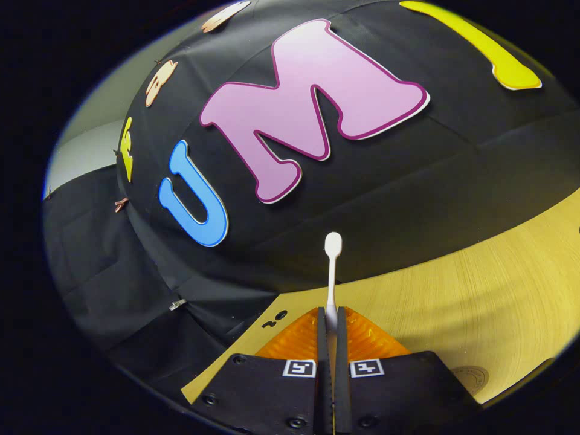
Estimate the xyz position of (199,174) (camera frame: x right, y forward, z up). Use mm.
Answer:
(-236, 447, 122)

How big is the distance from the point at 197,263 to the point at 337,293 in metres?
0.592

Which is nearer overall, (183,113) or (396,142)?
(396,142)

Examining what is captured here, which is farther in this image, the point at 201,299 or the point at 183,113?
the point at 201,299

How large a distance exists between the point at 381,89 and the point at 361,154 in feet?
0.424

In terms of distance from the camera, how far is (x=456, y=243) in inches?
10.94

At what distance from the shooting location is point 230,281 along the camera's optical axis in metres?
0.723

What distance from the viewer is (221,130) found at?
1.148 ft

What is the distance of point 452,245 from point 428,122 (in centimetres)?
27.7

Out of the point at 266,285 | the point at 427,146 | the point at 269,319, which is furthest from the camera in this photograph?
the point at 266,285

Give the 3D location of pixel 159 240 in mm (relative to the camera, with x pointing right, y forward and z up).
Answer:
(-654, 794, -116)

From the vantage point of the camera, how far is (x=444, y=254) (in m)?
0.305

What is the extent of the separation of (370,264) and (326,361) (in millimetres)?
386

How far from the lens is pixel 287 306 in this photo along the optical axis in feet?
1.931

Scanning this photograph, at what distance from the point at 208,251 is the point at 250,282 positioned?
0.198 m

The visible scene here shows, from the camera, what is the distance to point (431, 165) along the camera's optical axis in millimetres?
233

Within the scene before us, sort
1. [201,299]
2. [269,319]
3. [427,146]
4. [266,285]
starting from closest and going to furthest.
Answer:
1. [427,146]
2. [269,319]
3. [266,285]
4. [201,299]

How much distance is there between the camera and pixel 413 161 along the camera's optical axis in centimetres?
24.4

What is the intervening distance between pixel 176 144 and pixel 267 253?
1.415ft

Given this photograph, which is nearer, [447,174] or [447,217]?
[447,174]

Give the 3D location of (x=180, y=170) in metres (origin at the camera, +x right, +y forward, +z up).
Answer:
(-0.317, 0.471, 0.150)

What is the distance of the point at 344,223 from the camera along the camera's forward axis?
36.3 cm

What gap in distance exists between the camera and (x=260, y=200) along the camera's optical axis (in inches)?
15.86
